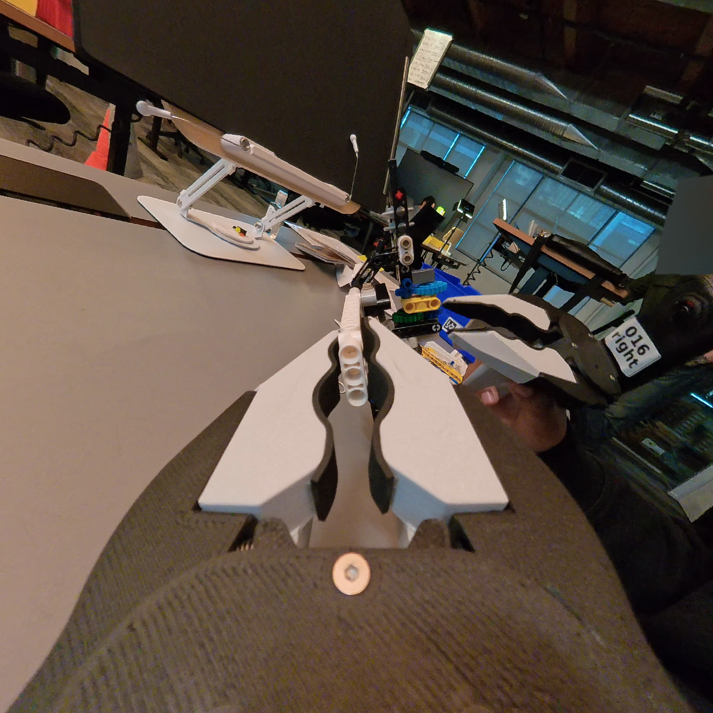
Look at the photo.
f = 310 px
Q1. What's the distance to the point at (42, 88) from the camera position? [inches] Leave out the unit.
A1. 55.3

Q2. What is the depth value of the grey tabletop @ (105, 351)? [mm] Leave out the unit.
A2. 212

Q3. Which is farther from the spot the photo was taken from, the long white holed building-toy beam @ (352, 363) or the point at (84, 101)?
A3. point at (84, 101)

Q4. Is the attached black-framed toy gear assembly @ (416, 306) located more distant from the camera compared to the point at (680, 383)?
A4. Nope.

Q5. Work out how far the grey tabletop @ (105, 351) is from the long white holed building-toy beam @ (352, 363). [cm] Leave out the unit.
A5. 19.6

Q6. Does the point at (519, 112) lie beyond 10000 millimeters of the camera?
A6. Nope.

